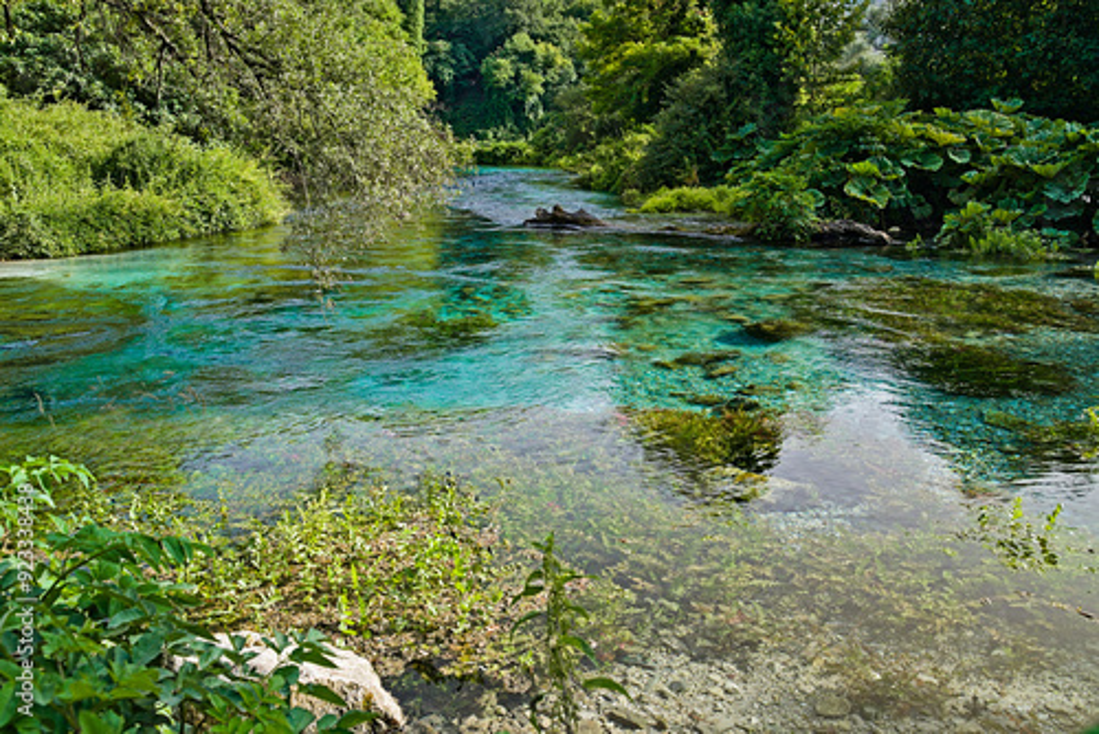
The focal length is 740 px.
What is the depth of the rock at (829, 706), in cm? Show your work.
Endpoints: (813, 704), (850, 704)
Actual size ≈ 14.1 cm
Apparent size = 850 − 813 = 37 px
Depth = focal length × actual size / apparent size = 740 × 14.1 / 37 = 282.0 cm
